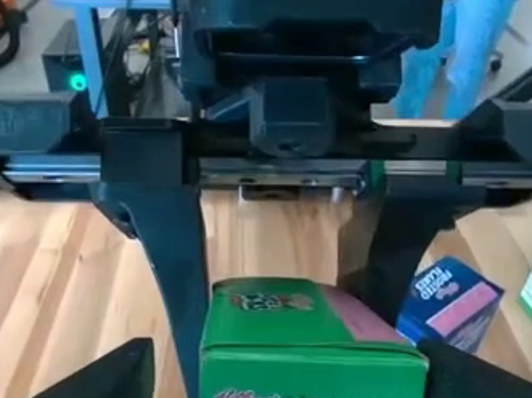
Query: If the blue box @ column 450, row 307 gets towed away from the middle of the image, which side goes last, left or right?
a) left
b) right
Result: a
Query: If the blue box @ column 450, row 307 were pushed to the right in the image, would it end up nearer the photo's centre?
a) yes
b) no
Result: b
